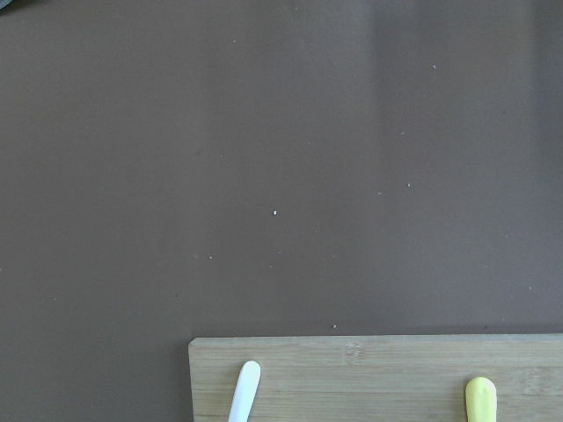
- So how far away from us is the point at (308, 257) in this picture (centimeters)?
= 35.1
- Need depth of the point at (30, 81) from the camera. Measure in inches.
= 15.5
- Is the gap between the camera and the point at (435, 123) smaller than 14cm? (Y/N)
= N
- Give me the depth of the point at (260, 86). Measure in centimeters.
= 35.3
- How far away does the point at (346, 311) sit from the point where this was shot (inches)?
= 13.7
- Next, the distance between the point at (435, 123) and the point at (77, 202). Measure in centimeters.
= 33.1
